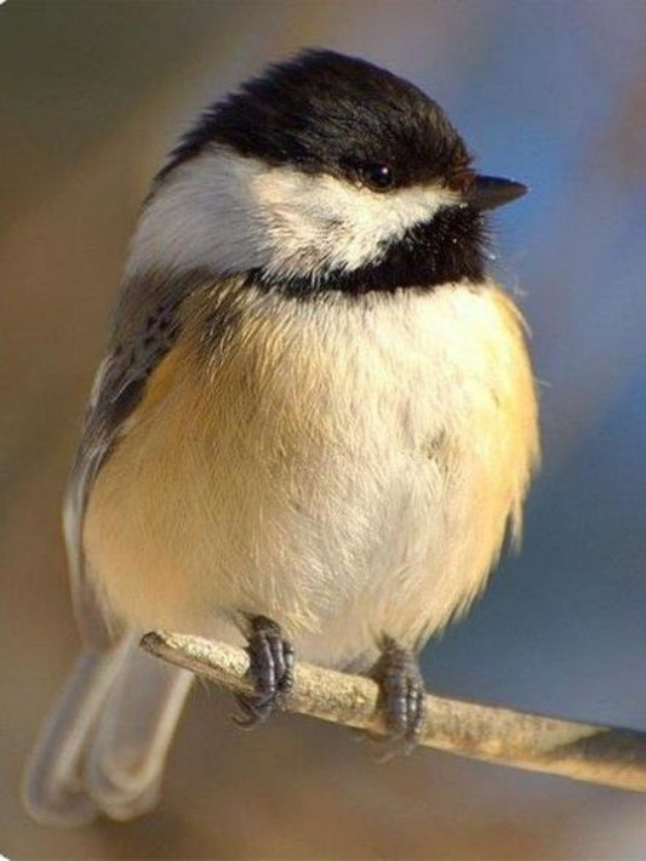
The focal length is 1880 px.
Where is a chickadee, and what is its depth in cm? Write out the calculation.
Position in the image: (287, 420)
Edge pixels: (136, 814), (402, 80)
Size in the image = √((402 - 136)² + (814 - 80)²) = 781 px
True size ≈ 10.8 cm
Depth = focal length · true size / size in the image = 1880 · 10.8 / 781 = 26.0 cm
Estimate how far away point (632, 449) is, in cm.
26.6
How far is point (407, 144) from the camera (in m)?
0.251
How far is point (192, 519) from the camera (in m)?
0.261
